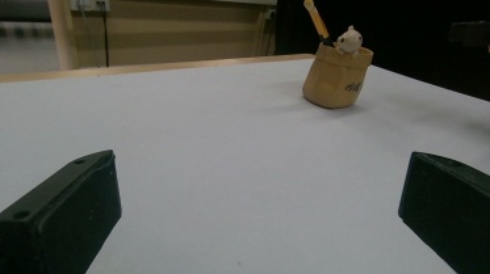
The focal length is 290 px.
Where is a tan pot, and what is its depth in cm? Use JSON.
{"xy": [336, 76], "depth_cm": 37.7}
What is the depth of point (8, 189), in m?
0.198
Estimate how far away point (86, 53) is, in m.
1.426
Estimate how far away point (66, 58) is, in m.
1.589
